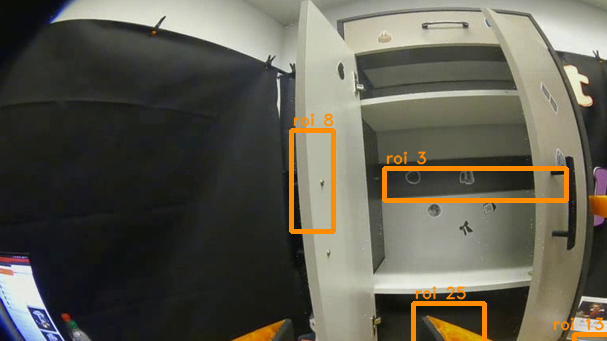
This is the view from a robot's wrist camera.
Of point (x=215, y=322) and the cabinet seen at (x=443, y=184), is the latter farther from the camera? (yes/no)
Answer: No.
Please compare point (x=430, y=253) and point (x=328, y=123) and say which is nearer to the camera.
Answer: point (x=328, y=123)
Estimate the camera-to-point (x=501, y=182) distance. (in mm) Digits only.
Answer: 628
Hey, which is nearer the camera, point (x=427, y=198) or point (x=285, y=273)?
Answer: point (x=427, y=198)
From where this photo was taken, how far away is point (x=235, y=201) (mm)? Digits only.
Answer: 1116
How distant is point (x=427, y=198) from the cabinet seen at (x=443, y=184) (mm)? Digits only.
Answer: 73
